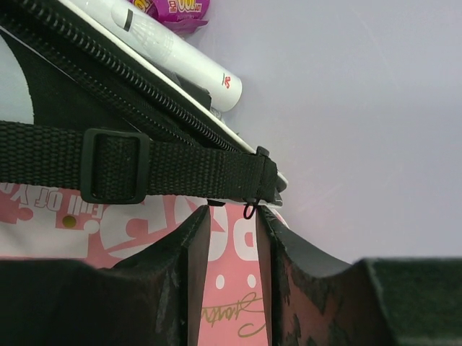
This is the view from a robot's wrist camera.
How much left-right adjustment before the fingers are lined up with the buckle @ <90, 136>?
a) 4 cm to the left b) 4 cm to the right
a) 4 cm to the left

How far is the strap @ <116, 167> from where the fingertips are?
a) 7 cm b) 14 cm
a) 7 cm

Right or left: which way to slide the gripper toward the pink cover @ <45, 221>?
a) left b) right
a) left

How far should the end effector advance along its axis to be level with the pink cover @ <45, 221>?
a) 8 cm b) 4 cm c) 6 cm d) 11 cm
b) 4 cm

